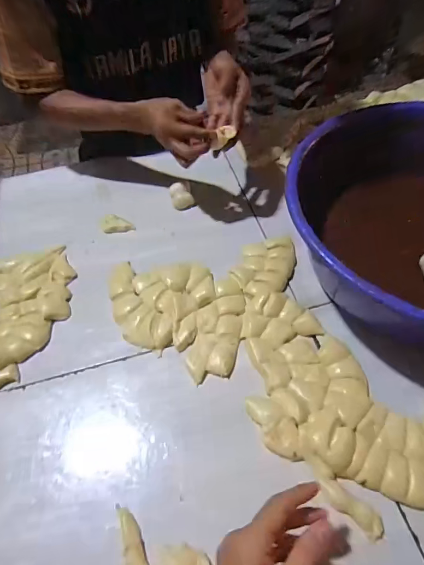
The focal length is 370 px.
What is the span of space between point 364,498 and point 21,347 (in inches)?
19.25

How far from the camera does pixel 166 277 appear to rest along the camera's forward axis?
587 mm

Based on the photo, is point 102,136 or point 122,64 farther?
point 102,136

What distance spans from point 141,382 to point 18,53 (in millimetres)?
574

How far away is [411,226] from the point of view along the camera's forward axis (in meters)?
0.642

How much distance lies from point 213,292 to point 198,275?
39 millimetres

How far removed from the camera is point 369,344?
51.3 cm

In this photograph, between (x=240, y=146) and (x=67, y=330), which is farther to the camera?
(x=240, y=146)

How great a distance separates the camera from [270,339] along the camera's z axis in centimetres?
52.0

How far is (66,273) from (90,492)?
33.8 centimetres

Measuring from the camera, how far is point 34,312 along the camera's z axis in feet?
1.869

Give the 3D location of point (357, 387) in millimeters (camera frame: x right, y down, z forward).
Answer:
(188, 136, 472)

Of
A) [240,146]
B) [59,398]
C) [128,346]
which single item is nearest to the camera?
[59,398]

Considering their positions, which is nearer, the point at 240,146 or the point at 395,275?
the point at 395,275

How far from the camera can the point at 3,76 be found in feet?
2.055

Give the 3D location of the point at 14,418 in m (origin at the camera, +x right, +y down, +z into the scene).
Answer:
(-0.256, 0.176, 0.473)

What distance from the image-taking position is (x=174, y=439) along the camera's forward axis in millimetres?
458

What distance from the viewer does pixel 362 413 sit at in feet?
1.461

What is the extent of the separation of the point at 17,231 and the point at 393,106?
2.276 feet

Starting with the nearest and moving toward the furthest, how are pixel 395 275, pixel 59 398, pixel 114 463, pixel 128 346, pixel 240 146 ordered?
1. pixel 114 463
2. pixel 59 398
3. pixel 128 346
4. pixel 395 275
5. pixel 240 146

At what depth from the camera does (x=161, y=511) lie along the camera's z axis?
0.412 metres

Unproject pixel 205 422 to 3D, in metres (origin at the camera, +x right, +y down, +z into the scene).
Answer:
(-0.009, 0.178, 0.466)

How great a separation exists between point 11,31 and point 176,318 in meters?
0.533
